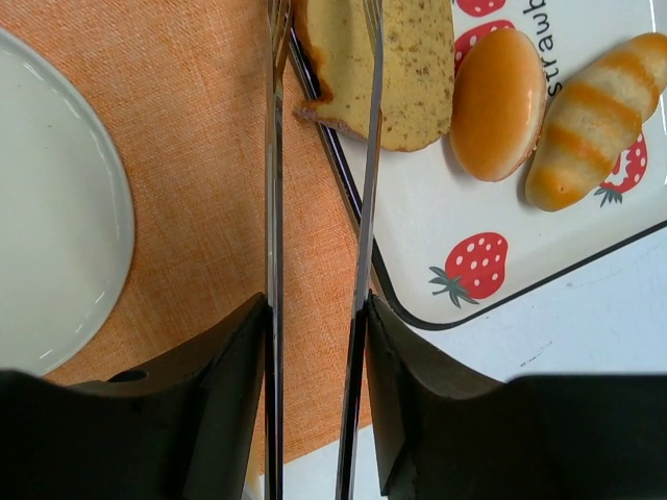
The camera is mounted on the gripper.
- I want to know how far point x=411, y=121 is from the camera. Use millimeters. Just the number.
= 231
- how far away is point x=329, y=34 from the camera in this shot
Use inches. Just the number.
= 8.1
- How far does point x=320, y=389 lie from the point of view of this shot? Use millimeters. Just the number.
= 280
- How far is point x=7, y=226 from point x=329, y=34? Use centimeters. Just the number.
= 19.8
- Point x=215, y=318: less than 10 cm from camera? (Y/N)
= N
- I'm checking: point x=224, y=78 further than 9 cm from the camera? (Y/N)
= Y
